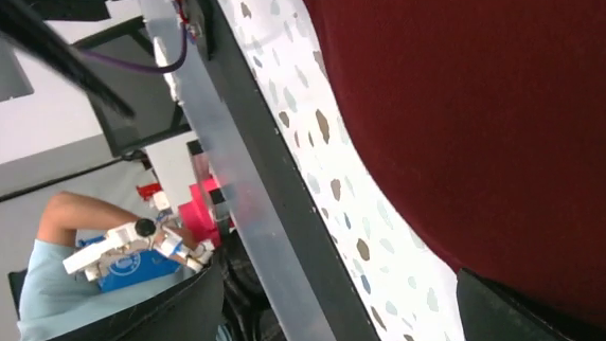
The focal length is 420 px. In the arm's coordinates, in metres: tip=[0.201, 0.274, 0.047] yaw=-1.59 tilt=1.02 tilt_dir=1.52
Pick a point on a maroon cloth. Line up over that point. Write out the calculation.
Maroon cloth: pixel (506, 94)
Going straight down, the gripper lands at: (431, 231)
Gap right in the image: about 0.018 m
Gap up in the image: about 0.070 m
Image right, in the arm's axes = (cos(yaw), sin(yaw)) = (cos(-1.59), sin(-1.59)) = (-0.019, -1.000)
Image up, in the arm's axes = (-sin(yaw), cos(yaw)) = (1.000, -0.019)
Move = gap right * image right + gap up * image up = 0.018 * (-0.019, -1.000) + 0.070 * (1.000, -0.019) = (0.070, -0.019) m
Goal = tip + move = (0.201, 0.274) + (0.070, -0.019) = (0.271, 0.255) m
Distance to move = sqrt(0.070^2 + (-0.019)^2) = 0.073 m
Lined up before the move (within 0.02 m)? 0.073 >= 0.02, so no
